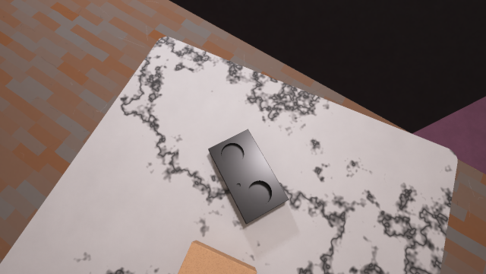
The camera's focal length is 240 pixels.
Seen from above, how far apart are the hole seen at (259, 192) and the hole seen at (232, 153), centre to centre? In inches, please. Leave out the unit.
2.2
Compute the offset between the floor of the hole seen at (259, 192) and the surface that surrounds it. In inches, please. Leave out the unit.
0.4
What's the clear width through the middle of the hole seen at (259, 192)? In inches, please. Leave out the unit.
1.1
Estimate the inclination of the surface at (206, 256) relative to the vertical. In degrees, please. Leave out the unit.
90
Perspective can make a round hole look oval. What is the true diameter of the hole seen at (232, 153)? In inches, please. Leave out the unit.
1.1
